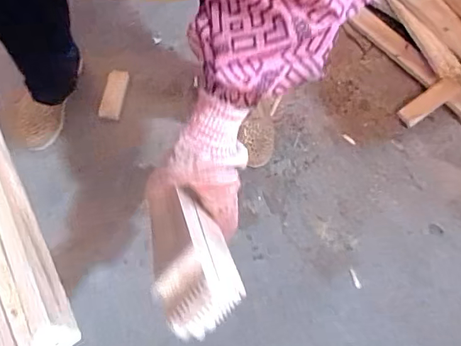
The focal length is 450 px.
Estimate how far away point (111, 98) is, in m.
0.904
